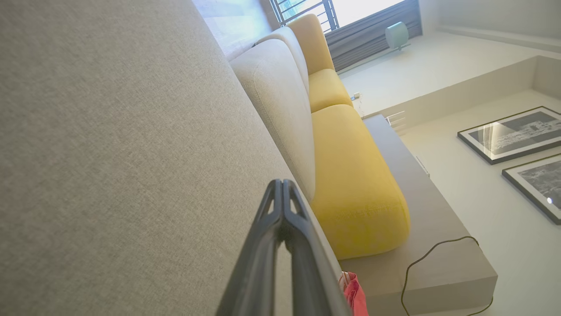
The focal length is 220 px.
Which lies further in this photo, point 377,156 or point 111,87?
point 377,156

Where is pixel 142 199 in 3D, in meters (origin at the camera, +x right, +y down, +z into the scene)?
(-0.102, 0.035, 0.157)

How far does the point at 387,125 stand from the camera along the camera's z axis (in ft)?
5.737

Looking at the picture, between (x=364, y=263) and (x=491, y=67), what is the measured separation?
2061mm

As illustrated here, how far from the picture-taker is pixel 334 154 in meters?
1.118

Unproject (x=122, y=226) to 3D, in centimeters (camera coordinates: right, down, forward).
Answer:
(-10.5, 4.9, 14.0)

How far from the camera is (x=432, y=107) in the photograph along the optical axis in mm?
1878

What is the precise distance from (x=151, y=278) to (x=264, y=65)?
28.80 inches

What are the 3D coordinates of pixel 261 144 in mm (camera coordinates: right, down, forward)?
(-33, -15, 392)

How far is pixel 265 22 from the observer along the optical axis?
110.75 inches

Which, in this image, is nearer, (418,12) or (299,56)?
(299,56)

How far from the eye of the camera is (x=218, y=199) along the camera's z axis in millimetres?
229

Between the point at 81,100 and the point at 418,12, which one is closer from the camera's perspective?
the point at 81,100

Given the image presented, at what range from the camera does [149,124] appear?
0.182 metres

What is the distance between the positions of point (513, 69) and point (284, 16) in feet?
9.616

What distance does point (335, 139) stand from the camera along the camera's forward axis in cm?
122.8

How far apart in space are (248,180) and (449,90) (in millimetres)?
2197

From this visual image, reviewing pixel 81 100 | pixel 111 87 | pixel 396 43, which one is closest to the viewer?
pixel 81 100

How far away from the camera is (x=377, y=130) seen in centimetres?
173.8

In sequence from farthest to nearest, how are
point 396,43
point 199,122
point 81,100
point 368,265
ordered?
point 396,43 > point 368,265 > point 199,122 > point 81,100

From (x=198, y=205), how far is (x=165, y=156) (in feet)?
0.180

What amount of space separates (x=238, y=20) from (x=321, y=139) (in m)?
1.308

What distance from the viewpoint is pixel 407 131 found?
199.3cm
